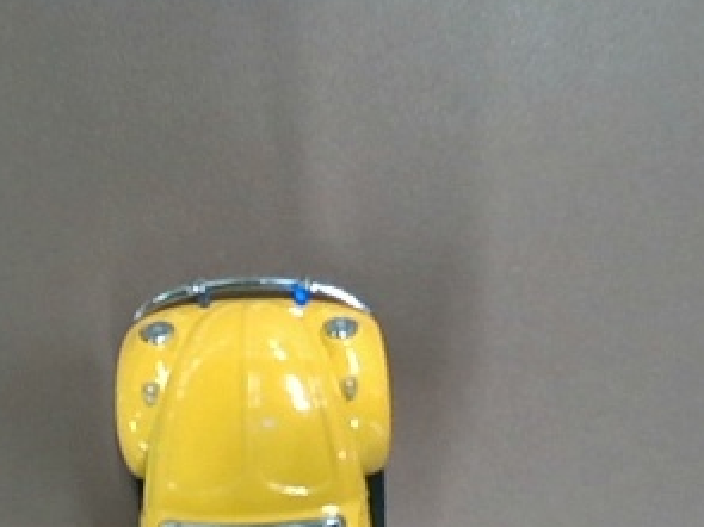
the surface at column 564, row 454 camera depth ... 6.8 inches
the surface at column 669, row 370 depth estimate ... 6.8 inches
the surface at column 442, row 306 distance from lens ... 6.7 inches
the surface at column 180, row 318 camera depth ... 5.7 inches
the surface at column 418, row 8 distance to camera ... 6.6 inches
